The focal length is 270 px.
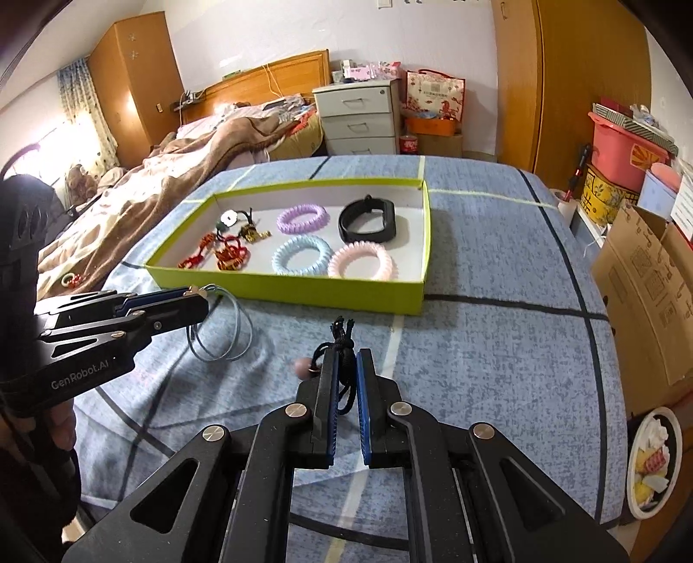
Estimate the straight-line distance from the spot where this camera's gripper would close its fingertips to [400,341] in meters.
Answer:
0.052

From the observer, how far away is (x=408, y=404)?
3.12 inches

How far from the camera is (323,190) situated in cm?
28.3

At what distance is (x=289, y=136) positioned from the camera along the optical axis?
106.6 cm

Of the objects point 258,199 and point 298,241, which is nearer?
point 298,241

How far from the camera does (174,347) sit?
18.8 centimetres

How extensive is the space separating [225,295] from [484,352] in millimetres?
207

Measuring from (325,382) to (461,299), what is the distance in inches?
5.08

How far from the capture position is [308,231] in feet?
0.856

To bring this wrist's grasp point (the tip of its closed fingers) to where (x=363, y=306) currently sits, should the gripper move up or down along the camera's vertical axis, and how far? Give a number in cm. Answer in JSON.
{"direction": "up", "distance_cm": 2.6}

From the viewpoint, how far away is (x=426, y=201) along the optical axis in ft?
0.731

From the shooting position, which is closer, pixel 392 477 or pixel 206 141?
pixel 392 477

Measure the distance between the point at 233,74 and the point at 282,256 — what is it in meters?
2.138

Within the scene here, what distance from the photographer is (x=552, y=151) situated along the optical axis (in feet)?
2.137

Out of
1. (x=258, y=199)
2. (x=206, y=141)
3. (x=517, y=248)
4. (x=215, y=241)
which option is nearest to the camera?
(x=517, y=248)

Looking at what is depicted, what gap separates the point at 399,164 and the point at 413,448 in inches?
14.44

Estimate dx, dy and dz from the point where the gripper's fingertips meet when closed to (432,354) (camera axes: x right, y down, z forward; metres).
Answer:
(0.054, 0.003, 0.027)

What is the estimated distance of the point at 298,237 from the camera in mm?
241

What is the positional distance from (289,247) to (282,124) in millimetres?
1267

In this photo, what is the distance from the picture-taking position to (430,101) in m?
1.179

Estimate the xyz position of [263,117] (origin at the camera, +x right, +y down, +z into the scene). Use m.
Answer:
(-0.450, -0.969, 1.206)

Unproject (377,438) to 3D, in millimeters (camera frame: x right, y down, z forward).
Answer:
(9, 43, 69)

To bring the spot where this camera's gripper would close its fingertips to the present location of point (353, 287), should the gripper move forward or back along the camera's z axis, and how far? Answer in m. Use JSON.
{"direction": "forward", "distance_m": 0.040}

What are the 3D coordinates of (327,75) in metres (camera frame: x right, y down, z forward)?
(-0.110, -1.349, 1.264)

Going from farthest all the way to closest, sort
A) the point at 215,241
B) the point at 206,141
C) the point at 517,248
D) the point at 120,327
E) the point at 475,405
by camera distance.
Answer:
the point at 206,141 → the point at 215,241 → the point at 517,248 → the point at 475,405 → the point at 120,327

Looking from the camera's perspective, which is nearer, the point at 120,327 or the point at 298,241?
the point at 120,327

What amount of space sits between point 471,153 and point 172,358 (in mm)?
1875
